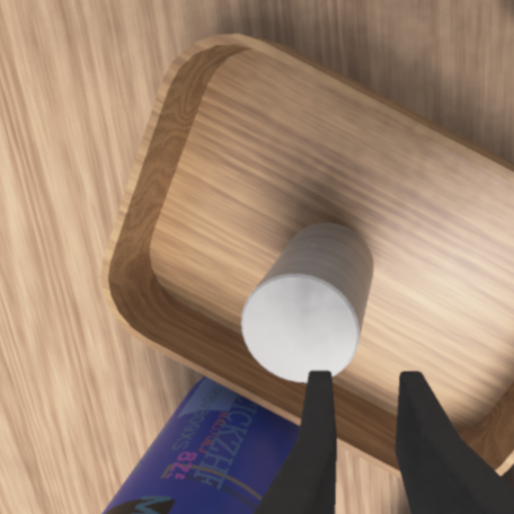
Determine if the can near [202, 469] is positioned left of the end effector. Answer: Yes.
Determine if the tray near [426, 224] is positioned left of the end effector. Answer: No.
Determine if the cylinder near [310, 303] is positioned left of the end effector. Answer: Yes.
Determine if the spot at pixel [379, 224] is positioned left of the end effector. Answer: No.
